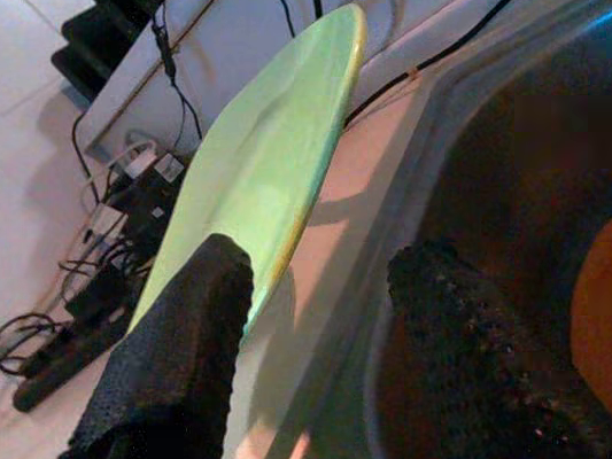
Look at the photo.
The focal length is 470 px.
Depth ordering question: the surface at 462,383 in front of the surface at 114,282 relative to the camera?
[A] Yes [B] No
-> [A] Yes
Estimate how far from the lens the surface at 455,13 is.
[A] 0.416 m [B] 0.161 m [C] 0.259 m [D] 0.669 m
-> [A] 0.416 m
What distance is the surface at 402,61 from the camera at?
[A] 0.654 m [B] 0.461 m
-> [B] 0.461 m
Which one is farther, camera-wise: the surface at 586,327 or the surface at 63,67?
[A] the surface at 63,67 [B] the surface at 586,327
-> [A] the surface at 63,67
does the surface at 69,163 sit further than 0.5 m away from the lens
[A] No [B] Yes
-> [B] Yes
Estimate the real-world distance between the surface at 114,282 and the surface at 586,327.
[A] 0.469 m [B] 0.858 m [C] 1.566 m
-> [A] 0.469 m
